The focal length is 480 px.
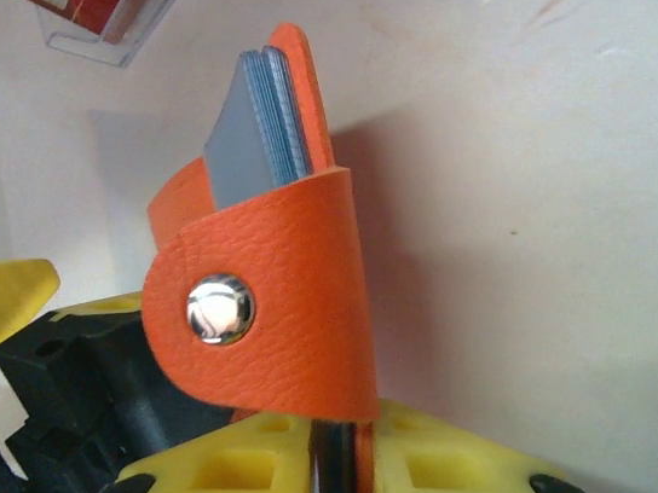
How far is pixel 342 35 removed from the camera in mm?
113

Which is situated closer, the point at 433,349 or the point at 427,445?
the point at 427,445

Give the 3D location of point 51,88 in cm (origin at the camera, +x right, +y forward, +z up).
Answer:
(-19.4, 33.4, 11.1)

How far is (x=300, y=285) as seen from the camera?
0.206ft

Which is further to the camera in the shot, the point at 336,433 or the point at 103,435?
the point at 103,435

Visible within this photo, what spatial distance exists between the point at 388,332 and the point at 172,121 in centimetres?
12.9

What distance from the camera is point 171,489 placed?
0.201 feet

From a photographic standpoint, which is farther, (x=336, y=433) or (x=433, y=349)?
(x=433, y=349)

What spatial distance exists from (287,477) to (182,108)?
15.3 cm

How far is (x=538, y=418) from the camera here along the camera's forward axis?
85 mm

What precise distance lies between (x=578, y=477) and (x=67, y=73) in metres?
0.33

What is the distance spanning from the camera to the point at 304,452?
71mm

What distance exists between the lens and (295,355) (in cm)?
6.3

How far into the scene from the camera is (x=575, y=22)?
7.4cm

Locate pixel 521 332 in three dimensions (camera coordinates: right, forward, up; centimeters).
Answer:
(3.5, 8.6, -1.6)

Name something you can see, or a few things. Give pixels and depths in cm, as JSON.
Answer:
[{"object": "orange card holder", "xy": [277, 291], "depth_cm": 6.3}, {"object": "silver snap", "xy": [219, 307], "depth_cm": 6.3}]

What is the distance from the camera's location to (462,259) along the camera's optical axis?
0.09 metres

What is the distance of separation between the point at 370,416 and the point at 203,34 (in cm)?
14.5
